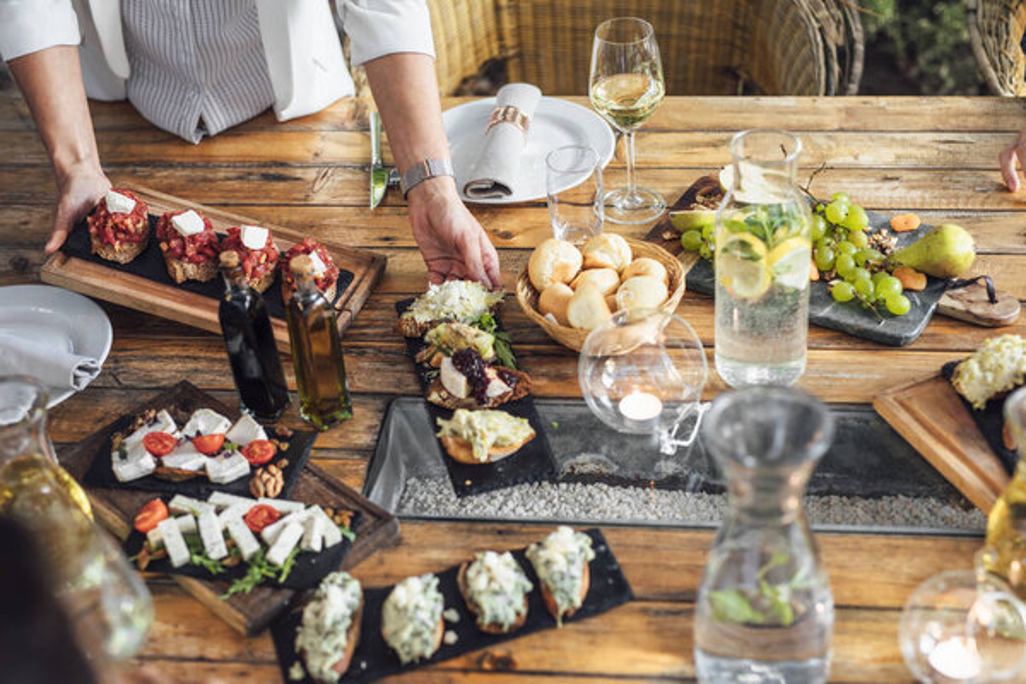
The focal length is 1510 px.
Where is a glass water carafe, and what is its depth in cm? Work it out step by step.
Pixel: (763, 264)
Endpoints: (760, 383), (763, 130)
Size in pixels = sqrt((763 - 760)^2 + (383 - 130)^2) = 253 px
Physical size: about 25.0 cm
Depth = focal length * physical size / size in pixels = 1510 * 25.0 / 253 = 149.2 cm
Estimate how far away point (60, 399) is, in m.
1.60
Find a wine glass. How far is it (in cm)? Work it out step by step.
Pixel: (628, 103)
Endpoints: (623, 17), (635, 223)
Size in pixels = sqrt((635 - 623)^2 + (223 - 17)^2) = 206 px
Physical size: about 23.9 cm
Depth = focal length * physical size / size in pixels = 1510 * 23.9 / 206 = 175.2 cm
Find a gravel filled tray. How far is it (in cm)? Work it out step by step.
Pixel: (667, 484)
Endpoints: (370, 469), (985, 520)
Size in pixels = sqrt((985 - 370)^2 + (520 - 469)^2) = 617 px
Physical size: about 61.4 cm
Depth = focal length * physical size / size in pixels = 1510 * 61.4 / 617 = 150.3 cm
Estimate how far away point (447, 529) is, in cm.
144.9
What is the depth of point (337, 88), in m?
2.12
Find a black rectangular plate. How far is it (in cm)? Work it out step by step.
Pixel: (159, 269)
Endpoints: (64, 245), (337, 296)
Size in pixels = sqrt((337 - 64)^2 + (296 - 245)^2) = 278 px
Physical size: about 32.3 cm
Depth = focal length * physical size / size in pixels = 1510 * 32.3 / 278 = 175.4 cm
